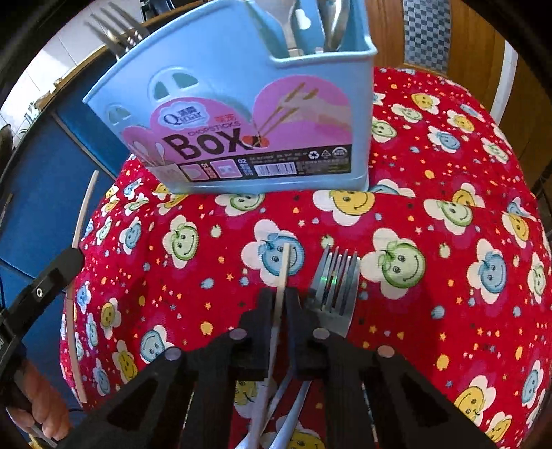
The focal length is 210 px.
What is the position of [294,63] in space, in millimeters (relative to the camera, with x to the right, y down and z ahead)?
(7, -72, 63)

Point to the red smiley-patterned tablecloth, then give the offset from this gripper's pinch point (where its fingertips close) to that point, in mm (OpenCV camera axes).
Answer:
(449, 276), offset (101, -15, -36)

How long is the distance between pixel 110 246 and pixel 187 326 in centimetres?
14.2

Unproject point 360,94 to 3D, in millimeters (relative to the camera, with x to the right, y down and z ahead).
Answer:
(39, -67, 75)

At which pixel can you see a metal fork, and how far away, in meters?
(333, 287), 0.114 meters

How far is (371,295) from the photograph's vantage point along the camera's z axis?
10.8 cm

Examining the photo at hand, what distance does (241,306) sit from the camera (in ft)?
0.407

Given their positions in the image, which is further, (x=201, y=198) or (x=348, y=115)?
(x=201, y=198)

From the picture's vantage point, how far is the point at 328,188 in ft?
0.453

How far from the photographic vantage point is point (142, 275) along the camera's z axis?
158 mm

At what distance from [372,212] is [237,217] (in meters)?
0.087

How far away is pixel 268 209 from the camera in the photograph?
0.455 ft

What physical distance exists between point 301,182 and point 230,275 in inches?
3.01

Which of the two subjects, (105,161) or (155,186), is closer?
(155,186)

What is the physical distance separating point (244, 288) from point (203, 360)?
0.065 meters

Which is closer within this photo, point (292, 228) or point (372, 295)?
point (372, 295)

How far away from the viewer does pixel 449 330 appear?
0.272 feet

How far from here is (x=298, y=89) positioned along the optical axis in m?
0.076

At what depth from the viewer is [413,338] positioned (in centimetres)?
9.0
